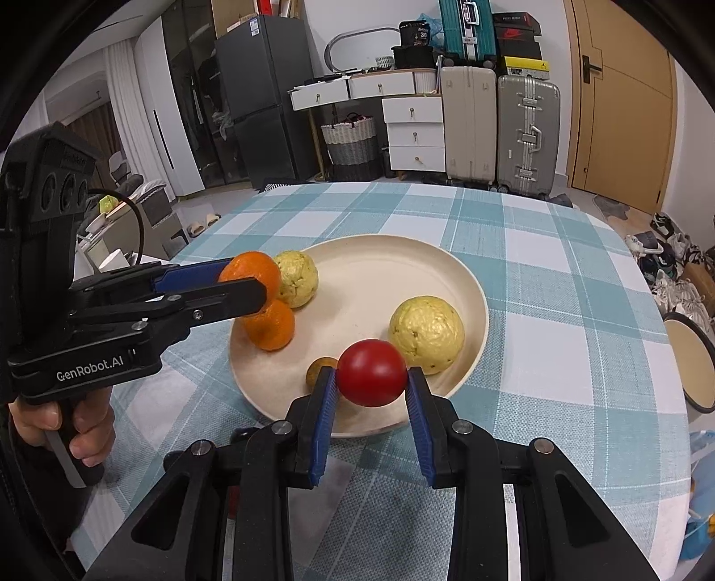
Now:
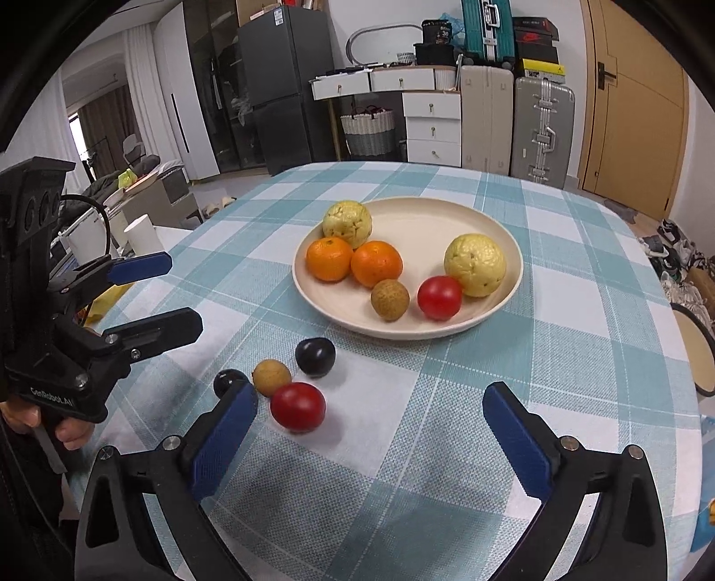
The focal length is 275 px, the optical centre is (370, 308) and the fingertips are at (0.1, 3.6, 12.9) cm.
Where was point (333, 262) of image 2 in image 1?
[270, 330]
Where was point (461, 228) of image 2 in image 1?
[421, 271]
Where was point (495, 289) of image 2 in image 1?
[449, 366]
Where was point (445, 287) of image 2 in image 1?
[381, 368]
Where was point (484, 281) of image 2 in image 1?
[431, 363]
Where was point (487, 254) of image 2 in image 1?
[435, 331]
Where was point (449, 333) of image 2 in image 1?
[386, 430]
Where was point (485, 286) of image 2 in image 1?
[432, 367]
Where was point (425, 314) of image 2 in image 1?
[355, 404]
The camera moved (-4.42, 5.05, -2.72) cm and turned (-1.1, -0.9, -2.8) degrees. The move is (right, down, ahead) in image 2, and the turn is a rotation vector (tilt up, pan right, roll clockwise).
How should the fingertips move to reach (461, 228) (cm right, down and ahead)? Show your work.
Same point in image 1: (421, 271)
Lens distortion: too large to triangulate
Depth by eye ≈ 28.3 cm
Right of the camera ≈ 10.1 cm
Down from the camera ≈ -8.9 cm
From the fingertips = (right, down, depth) - fingertips = (10.1, -8.9, 28.3) - (0.1, 3.6, 12.9) = (10.0, -12.5, 15.4) cm
Between the fingers? no
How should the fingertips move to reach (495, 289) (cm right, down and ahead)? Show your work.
Same point in image 1: (449, 366)
Lens distortion: small
Corrected for the turn = (449, 366) rotated by (1.1, 0.9, 2.8) degrees = (451, 365)
Disparity in y = 365 - 289 = 76 px
Pixels from centre = 365 - 308 = 57 px
Depth = (focal length · move down - pixels from centre · move ahead) / disparity = (275 · 5.05 - 57 · (-2.72)) / 76 = (1388.75 - (-155.04)) / 76 = 1543.79 / 76 = 20.3 cm
Right of the camera ≈ 10.0 cm
Down from the camera ≈ -1.6 cm
From the fingertips = (right, down, depth) - fingertips = (10.0, -1.6, 20.3) - (0.1, 3.6, 12.9) = (9.9, -5.2, 7.4) cm
Between the fingers? no
